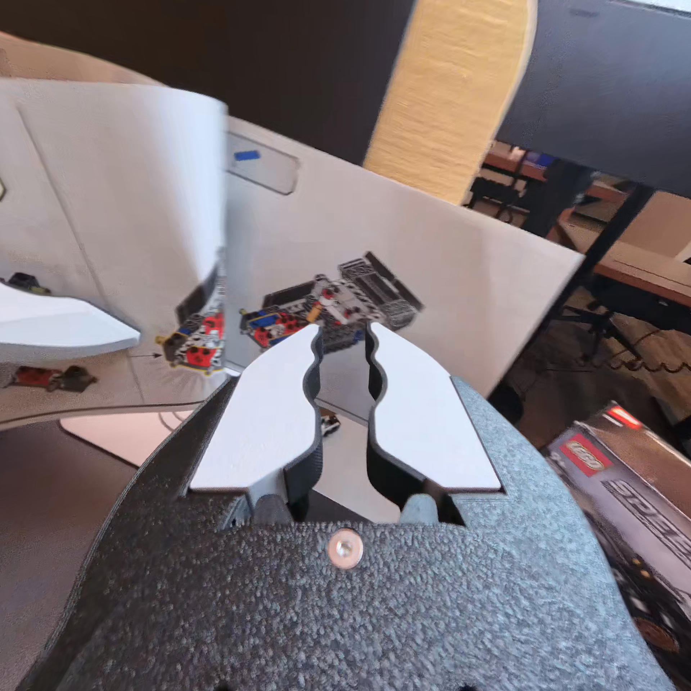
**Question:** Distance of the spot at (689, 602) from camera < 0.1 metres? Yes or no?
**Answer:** no

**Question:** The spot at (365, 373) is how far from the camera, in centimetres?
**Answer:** 16.0 centimetres.

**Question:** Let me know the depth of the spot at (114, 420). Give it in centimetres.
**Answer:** About 29.9 centimetres.

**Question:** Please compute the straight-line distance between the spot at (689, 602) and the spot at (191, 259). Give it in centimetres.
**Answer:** 39.4 centimetres or so.

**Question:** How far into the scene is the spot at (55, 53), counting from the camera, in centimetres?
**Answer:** Its depth is about 13.3 centimetres.

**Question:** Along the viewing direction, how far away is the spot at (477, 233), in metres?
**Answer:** Around 0.125 metres.

